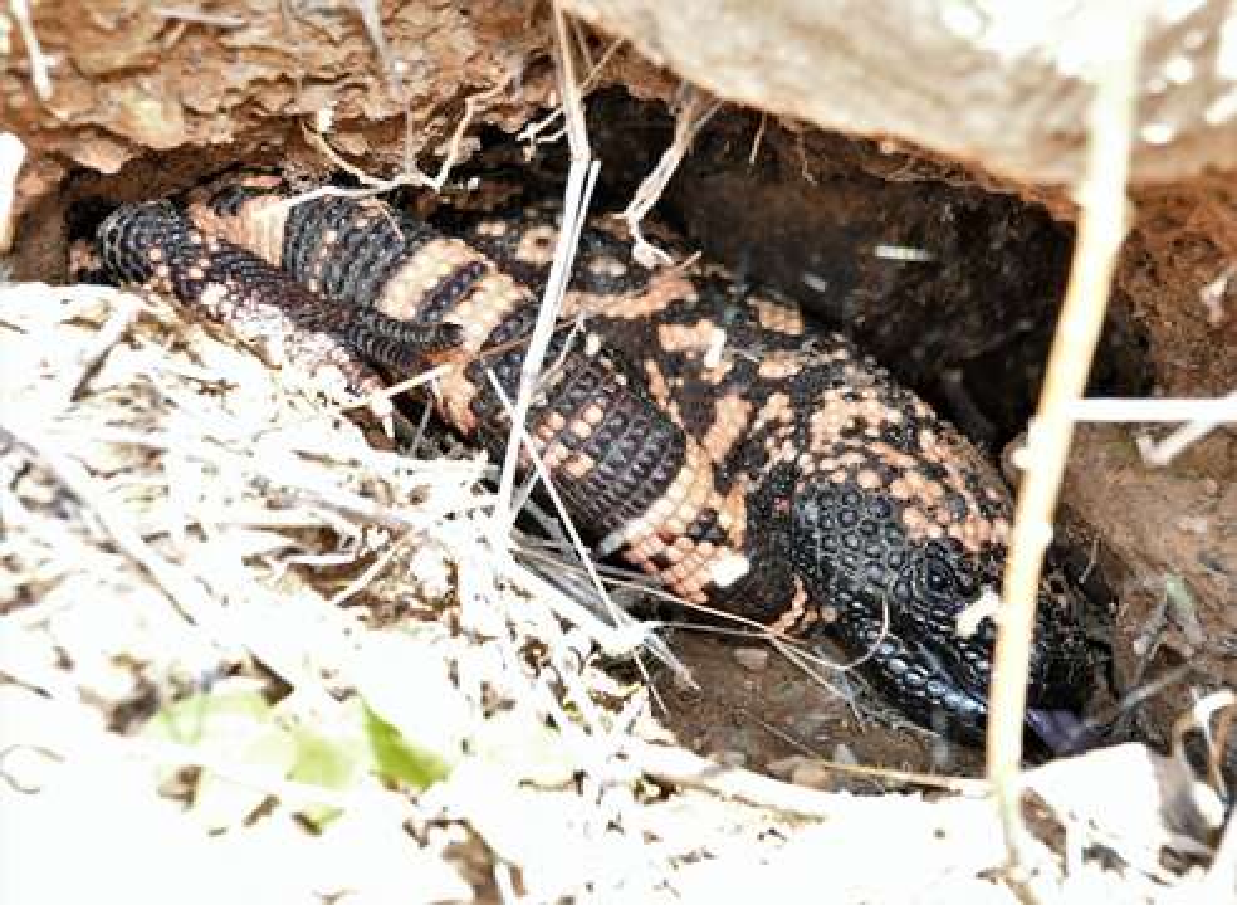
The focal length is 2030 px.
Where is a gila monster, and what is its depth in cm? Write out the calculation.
Location: (657, 426)
Opposite edges: (121, 207), (1087, 659)
Span in the image = √((1087 - 121)² + (659 - 207)²) = 1067 px
Real span ≈ 27.0 cm
Depth = focal length × real span / span in the image = 2030 × 27.0 / 1067 = 51.4 cm
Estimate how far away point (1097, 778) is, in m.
0.404
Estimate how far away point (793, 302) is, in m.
0.554
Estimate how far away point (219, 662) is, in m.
0.376
